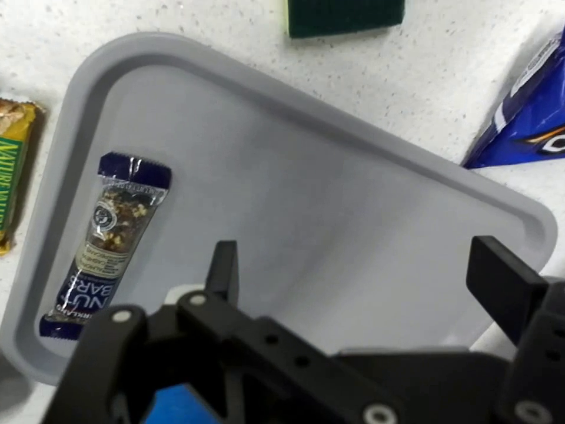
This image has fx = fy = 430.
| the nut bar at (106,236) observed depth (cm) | 28.9 |
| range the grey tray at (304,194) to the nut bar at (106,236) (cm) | 14.4 |
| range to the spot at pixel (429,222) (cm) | 36.5 |
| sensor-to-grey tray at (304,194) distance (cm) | 32.6 |
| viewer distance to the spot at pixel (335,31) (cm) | 25.2 |
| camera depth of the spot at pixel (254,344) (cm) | 8.8 |
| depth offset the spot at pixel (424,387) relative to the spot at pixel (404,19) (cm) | -19.0 |
